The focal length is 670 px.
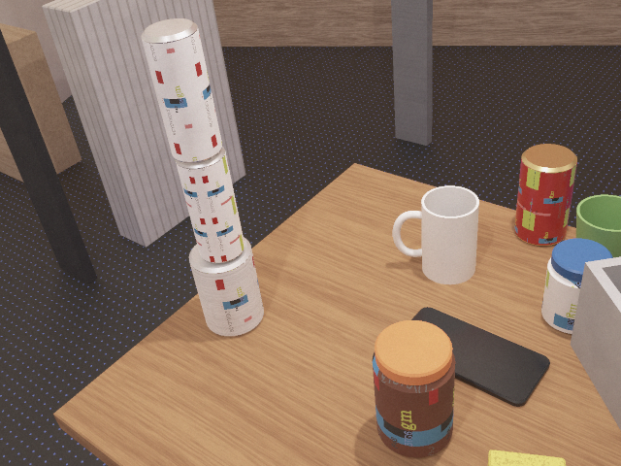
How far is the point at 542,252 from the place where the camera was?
0.887 meters

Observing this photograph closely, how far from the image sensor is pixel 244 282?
2.556 feet

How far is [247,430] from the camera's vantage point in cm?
70.9

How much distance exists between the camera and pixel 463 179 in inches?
98.72

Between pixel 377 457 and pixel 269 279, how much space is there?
30.9 cm

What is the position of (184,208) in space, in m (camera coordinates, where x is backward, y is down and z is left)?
(-2.468, -0.091, 0.464)

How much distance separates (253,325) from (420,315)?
202 mm

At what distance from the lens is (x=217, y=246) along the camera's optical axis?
0.742 meters

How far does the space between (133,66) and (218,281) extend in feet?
4.973

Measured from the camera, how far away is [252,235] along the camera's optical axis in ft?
7.762

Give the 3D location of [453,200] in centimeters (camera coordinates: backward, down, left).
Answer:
(-85.6, -4.1, -18.1)

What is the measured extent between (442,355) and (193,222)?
0.304 metres

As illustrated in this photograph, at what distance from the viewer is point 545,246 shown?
896 millimetres

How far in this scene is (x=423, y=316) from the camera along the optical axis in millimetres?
806

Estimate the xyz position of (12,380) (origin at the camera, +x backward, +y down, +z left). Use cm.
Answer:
(-192.8, 42.7, 86.6)

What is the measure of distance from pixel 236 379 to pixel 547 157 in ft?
1.533

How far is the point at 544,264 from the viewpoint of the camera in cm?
86.9
